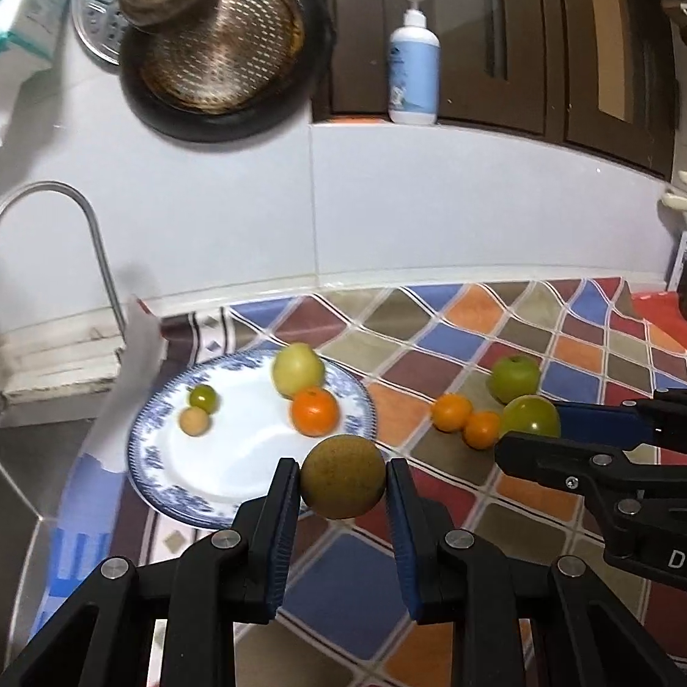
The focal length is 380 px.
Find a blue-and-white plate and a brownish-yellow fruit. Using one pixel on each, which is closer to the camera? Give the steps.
Blue-and-white plate: at (198, 481), depth ≈ 27.1 cm
Brownish-yellow fruit: at (344, 475), depth ≈ 11.1 cm
Compare the depths: 11.1 < 27.1
Closer: brownish-yellow fruit
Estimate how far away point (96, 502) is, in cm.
25.2
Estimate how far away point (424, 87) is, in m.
0.34
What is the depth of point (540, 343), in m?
0.43
